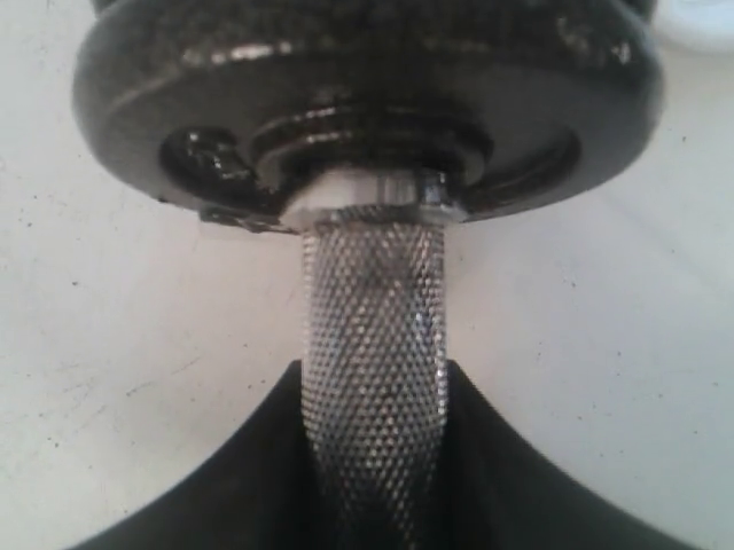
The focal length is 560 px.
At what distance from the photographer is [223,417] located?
0.129 m

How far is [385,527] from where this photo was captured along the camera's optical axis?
0.272ft

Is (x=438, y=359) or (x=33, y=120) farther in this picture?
(x=33, y=120)

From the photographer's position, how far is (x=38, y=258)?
12.6 cm

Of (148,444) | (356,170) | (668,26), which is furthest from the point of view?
(668,26)

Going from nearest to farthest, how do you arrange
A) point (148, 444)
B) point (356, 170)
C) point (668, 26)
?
1. point (356, 170)
2. point (148, 444)
3. point (668, 26)

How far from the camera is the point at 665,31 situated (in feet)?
0.499

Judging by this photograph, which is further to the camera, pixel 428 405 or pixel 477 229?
pixel 477 229

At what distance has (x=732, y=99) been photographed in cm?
15.6

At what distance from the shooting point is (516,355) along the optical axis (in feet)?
0.462

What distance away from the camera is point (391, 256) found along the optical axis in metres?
0.083

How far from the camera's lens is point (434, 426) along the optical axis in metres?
0.086

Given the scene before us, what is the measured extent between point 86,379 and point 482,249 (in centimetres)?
9.7

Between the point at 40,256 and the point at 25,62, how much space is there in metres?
0.044

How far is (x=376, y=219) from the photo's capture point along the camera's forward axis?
8.2 centimetres

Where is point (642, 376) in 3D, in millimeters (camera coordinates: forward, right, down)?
(145, 71, 32)

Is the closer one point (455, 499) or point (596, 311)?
point (455, 499)

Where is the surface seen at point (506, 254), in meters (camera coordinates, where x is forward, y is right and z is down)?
(0.142, 0.036, 0.001)

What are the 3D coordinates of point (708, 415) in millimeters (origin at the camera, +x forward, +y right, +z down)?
(147, 88, 43)

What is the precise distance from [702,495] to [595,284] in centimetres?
6.0

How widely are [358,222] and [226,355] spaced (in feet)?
0.206

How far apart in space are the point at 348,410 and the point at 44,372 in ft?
0.260
